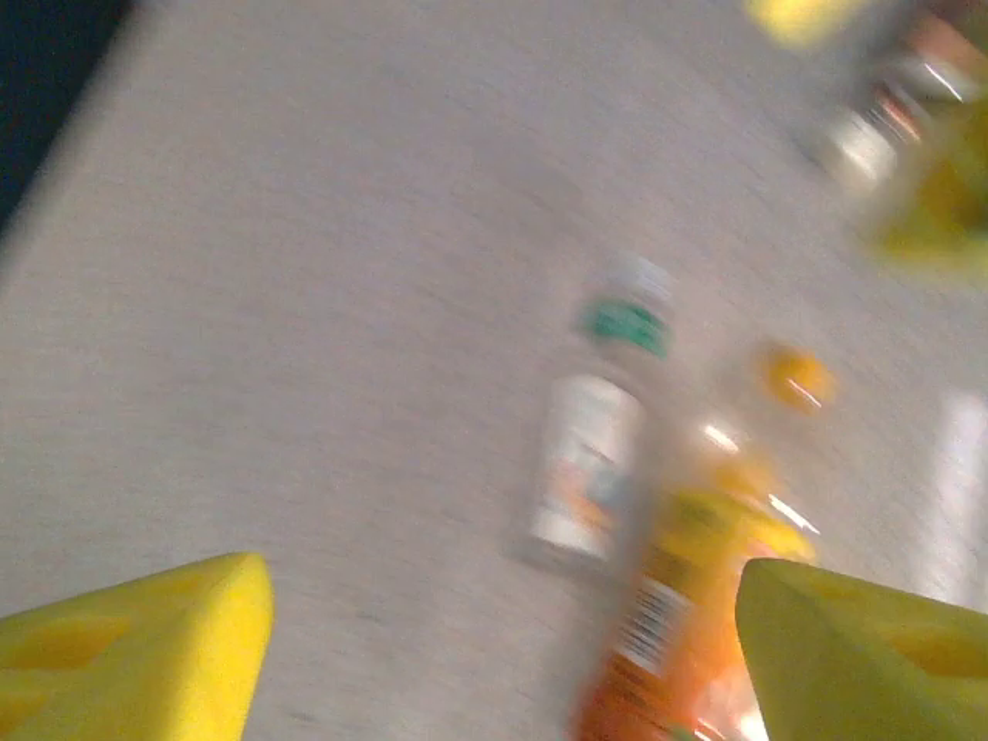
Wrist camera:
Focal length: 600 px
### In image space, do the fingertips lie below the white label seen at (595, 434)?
Yes.

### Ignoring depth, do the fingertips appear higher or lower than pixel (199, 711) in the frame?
The fingertips are higher in the frame.

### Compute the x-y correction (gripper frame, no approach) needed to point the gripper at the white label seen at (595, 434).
Shift 1.6in right and 3.1in down.

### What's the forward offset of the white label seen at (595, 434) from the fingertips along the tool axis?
That'd be 6.5in.

